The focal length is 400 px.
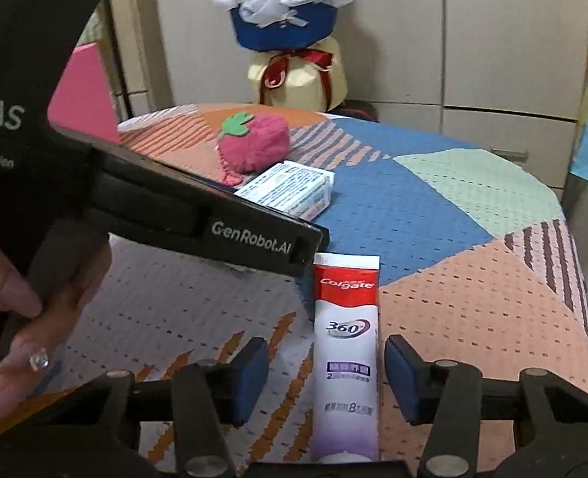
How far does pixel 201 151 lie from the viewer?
359 millimetres

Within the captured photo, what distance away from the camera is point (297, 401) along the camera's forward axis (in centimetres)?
14.8

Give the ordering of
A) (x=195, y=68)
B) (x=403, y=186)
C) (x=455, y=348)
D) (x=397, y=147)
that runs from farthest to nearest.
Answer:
(x=195, y=68) > (x=397, y=147) > (x=403, y=186) > (x=455, y=348)

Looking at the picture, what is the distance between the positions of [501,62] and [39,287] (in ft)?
3.154

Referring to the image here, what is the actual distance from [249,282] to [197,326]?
3.7 cm

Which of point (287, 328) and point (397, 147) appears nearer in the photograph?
point (287, 328)

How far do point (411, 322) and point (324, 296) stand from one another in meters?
0.041

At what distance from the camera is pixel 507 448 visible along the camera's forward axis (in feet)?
0.392

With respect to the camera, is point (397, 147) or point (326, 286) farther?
point (397, 147)

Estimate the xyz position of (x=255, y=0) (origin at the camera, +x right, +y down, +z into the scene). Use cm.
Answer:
(-7.1, -39.7, 59.6)

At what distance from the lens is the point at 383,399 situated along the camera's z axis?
14.5 centimetres

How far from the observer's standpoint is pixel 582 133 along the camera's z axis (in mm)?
484

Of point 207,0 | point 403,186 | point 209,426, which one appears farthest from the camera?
point 207,0

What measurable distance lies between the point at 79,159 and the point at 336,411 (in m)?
0.110

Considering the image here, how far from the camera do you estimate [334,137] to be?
37.0cm

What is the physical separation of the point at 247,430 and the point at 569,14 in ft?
3.259

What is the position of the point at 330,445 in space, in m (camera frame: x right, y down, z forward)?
(0.011, 0.064, 0.115)

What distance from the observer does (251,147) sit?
0.286 metres

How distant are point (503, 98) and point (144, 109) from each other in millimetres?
1069

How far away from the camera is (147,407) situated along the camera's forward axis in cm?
8.5

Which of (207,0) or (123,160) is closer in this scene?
(123,160)

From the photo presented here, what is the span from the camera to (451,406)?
71mm

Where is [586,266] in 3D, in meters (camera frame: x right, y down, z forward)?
(0.641, 0.054, 0.731)
